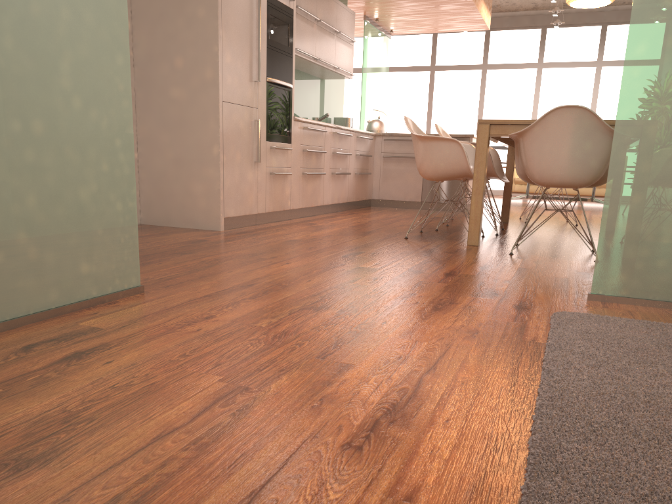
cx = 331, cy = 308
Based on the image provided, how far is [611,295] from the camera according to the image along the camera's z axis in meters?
2.32

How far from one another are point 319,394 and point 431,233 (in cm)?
342

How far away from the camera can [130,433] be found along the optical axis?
3.52 ft

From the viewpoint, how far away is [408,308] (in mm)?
2099

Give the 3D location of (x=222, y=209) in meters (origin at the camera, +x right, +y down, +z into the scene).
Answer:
(-0.79, -0.72, 4.20)

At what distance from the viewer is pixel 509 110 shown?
11.2 metres

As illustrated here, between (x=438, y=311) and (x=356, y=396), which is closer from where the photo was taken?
(x=356, y=396)

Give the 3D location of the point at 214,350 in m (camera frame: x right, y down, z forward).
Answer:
(-0.32, 0.11, 1.56)

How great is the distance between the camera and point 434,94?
1169 cm

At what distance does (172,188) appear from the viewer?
4.30 meters

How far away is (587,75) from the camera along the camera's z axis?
10.6 meters

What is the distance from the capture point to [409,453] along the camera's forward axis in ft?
3.39

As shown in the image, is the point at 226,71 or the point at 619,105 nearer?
the point at 619,105

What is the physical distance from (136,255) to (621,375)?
165cm

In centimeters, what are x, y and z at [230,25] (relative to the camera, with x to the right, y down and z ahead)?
(-70, -196, 401)

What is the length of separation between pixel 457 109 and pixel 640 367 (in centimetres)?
1106

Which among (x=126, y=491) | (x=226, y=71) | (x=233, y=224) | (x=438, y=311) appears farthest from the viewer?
(x=233, y=224)

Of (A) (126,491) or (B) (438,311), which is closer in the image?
(A) (126,491)

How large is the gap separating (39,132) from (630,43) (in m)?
2.04

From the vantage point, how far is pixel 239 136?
4.30m

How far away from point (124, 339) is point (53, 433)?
0.58 meters

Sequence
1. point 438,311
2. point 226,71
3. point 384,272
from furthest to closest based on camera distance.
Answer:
point 226,71
point 384,272
point 438,311

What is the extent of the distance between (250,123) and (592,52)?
874 centimetres
